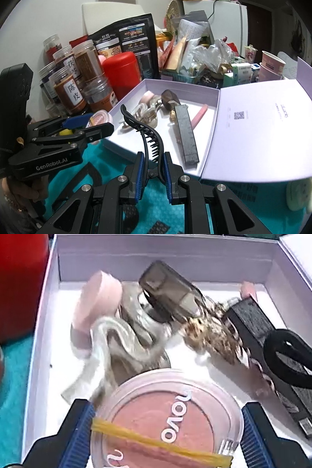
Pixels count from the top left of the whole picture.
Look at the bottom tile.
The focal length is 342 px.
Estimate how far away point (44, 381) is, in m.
0.220
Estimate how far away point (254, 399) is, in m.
0.251
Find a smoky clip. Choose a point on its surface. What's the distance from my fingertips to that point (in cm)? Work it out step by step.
Where the fingertips would meet: at (161, 407), depth ≈ 13.1 cm
Smoky clip: at (168, 290), depth ≈ 27.7 cm
Forward = object depth - fingertip depth = 27.7 - 13.1 = 14.6 cm
Right of the fingertips ≈ 0.5 cm
Down from the fingertips ≈ -5.7 cm
Total distance = sqrt(forward^2 + right^2 + down^2) = sqrt(14.6^2 + 0.5^2 + (-5.7)^2) = 15.7 cm
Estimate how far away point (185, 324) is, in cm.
29.2
